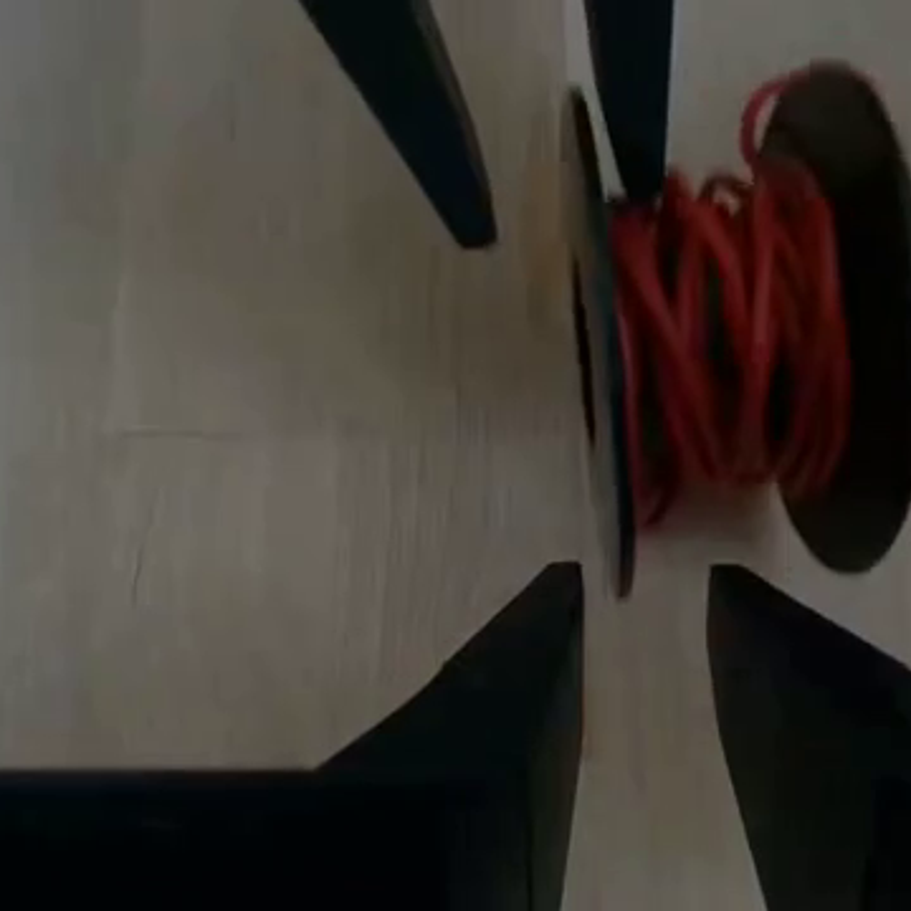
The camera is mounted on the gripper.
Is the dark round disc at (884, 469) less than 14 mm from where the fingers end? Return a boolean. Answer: false
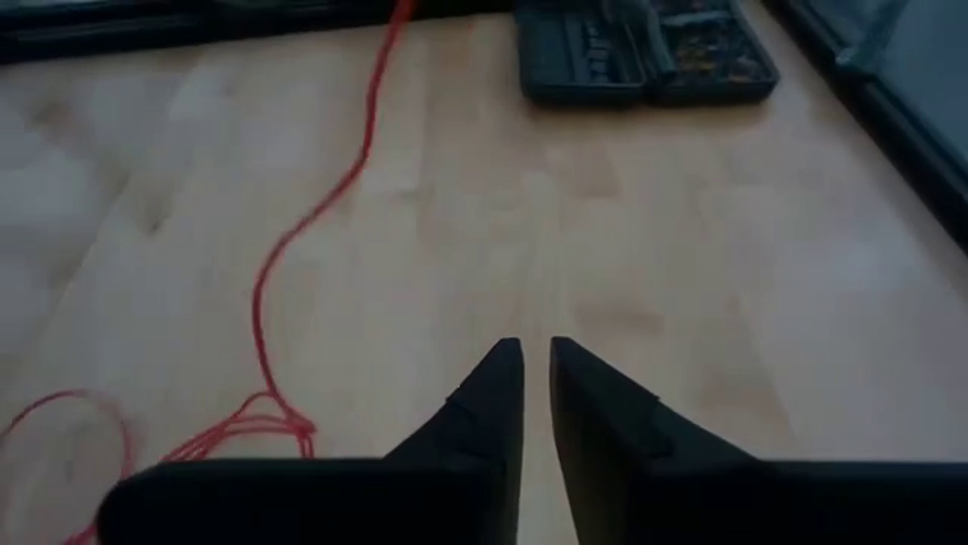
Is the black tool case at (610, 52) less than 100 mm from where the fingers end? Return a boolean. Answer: false
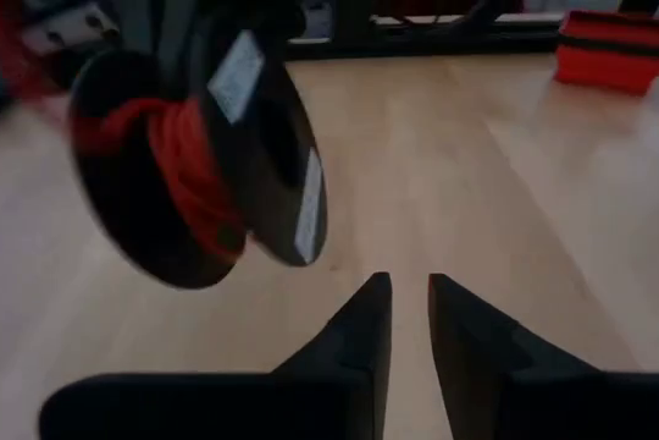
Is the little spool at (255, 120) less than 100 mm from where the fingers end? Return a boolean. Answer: true
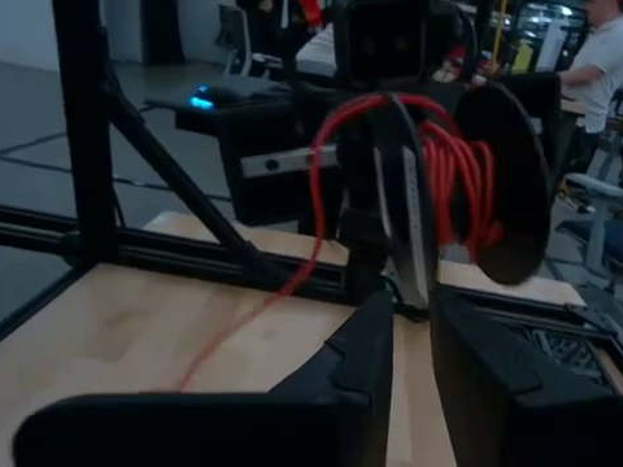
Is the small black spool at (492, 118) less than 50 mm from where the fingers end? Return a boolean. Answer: false
